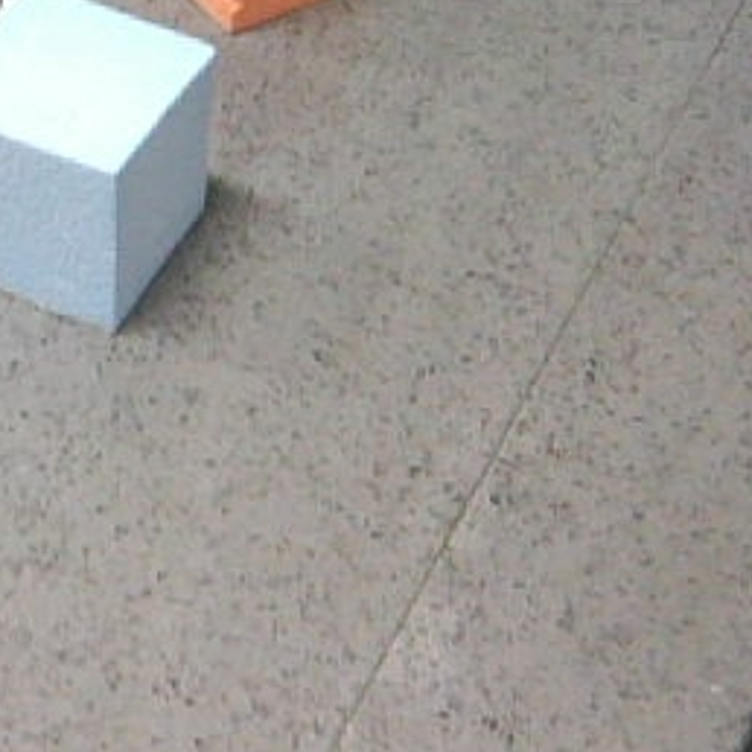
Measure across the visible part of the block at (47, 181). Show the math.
Physical size ~ 8.1 cm
Opposite edges: (7, 290), (113, 8)
Size in pixels = sqrt((113 - 7)**2 + (290 - 8)**2) = 301 px
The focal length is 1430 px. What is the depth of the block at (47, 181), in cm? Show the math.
Distance = focal length * physical size / size in pixels = 1430 * 8.1 / 301 = 38.5 cm
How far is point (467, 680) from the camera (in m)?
0.34
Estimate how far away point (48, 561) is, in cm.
35.9
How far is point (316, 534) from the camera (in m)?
0.37
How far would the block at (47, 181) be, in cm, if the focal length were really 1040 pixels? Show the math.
Distance = focal length * physical size / size in pixels = 1040 * 8.1 / 301 = 28.0 cm
